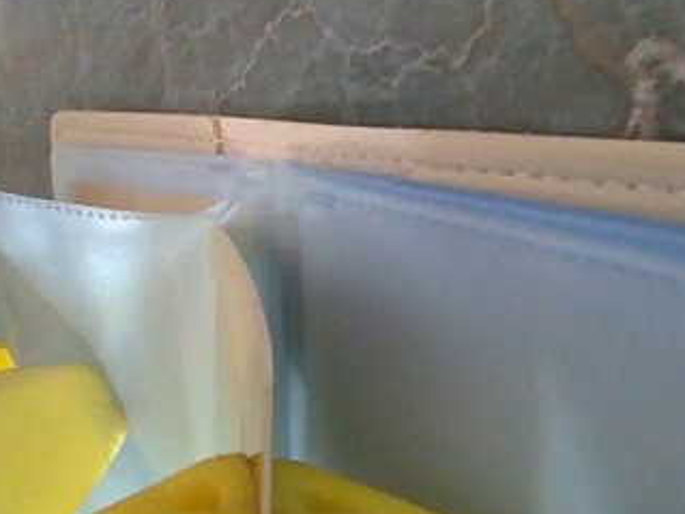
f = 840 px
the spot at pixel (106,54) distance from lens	15.2cm
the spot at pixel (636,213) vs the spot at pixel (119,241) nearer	The spot at pixel (636,213)
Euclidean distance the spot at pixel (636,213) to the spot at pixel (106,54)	11.2cm
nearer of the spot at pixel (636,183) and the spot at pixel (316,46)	The spot at pixel (636,183)
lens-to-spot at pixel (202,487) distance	8.4cm
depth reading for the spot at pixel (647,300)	6.8cm
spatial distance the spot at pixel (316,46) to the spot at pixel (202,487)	5.2cm
